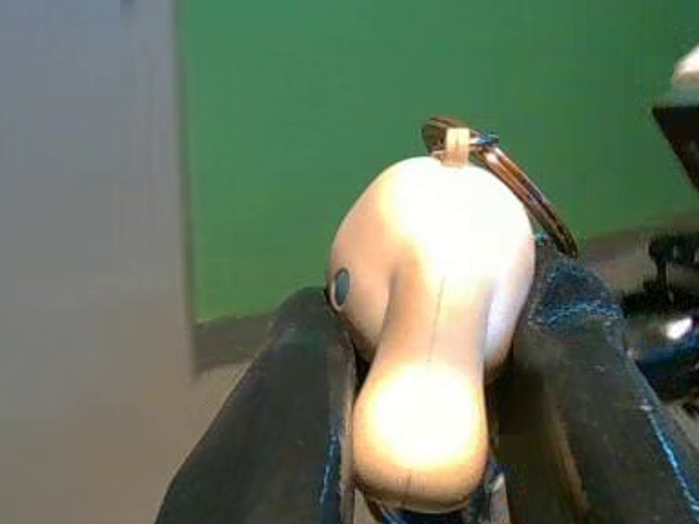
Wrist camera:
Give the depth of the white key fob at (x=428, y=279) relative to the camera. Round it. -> About 8 cm.
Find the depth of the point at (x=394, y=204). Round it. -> About 9 cm.
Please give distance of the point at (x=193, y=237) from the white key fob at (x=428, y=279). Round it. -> About 46 cm.
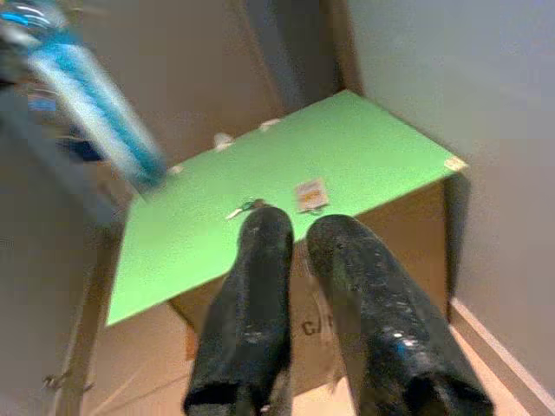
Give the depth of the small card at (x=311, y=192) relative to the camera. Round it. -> About 60 cm.
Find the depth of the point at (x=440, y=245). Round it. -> About 65 cm.
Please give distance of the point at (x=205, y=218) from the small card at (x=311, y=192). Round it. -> About 21 cm.
